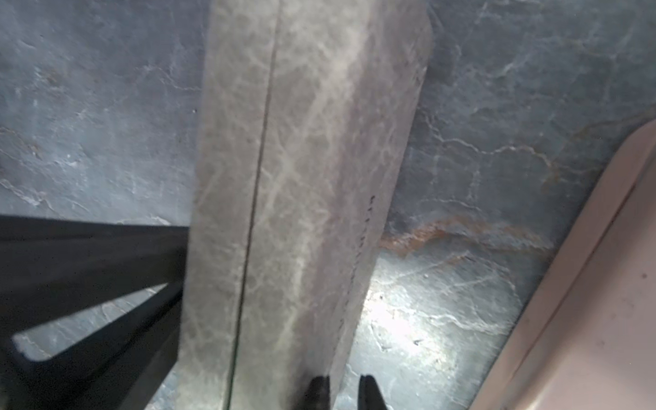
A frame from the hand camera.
the spot at x=505, y=329 range from camera = 0.120 m.
the spot at x=623, y=369 depth value = 0.082 m.
the spot at x=47, y=127 z distance from camera = 0.169 m.
the spot at x=573, y=401 / the spot at x=505, y=329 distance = 0.033 m.
